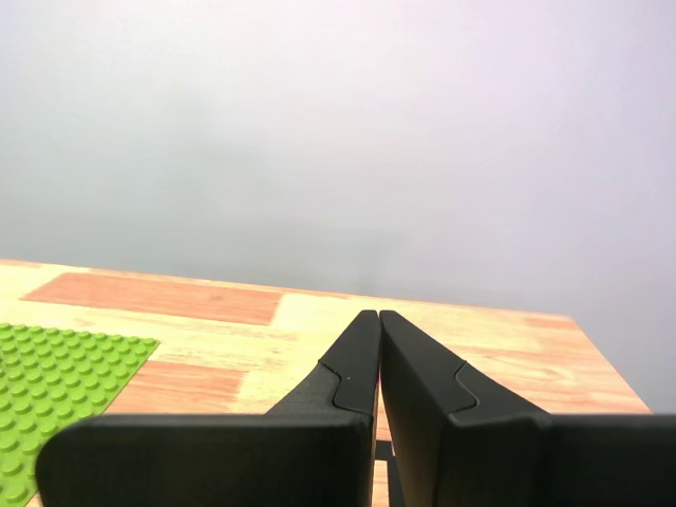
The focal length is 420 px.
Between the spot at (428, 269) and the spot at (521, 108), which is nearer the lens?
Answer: the spot at (521, 108)
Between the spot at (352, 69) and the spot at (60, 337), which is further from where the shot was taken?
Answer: the spot at (352, 69)
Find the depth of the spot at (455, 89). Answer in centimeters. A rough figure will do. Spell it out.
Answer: ninety-one centimetres
